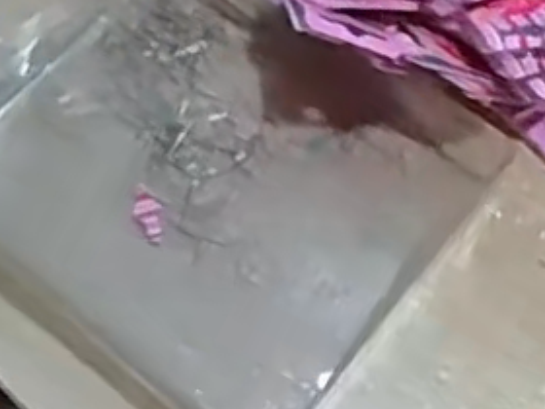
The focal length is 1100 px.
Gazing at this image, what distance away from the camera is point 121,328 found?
18.99 inches

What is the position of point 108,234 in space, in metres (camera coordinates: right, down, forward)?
(-0.072, 0.013, 0.491)

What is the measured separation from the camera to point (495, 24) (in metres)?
0.467

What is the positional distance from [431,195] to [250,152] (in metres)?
0.085

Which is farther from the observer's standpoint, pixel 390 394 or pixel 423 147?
pixel 423 147

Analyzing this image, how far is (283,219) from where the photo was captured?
1.625 ft

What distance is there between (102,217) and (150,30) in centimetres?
9.9

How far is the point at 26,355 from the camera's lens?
47.2 cm

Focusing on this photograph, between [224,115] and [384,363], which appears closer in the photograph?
[384,363]

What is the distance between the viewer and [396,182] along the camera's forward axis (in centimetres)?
49.7

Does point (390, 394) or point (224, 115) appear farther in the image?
point (224, 115)

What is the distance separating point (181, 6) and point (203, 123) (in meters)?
0.066

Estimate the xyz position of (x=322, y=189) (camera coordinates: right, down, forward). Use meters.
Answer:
(0.023, -0.007, 0.498)

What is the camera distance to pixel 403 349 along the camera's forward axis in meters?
0.466

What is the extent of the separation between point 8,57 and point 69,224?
92 millimetres

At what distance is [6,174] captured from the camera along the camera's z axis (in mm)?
503

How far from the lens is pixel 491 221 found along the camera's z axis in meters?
0.486

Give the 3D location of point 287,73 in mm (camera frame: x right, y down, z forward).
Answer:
(7, -63, 521)

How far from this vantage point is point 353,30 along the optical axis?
44.8cm

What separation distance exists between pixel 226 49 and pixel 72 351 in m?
0.159

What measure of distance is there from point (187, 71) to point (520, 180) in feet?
0.539
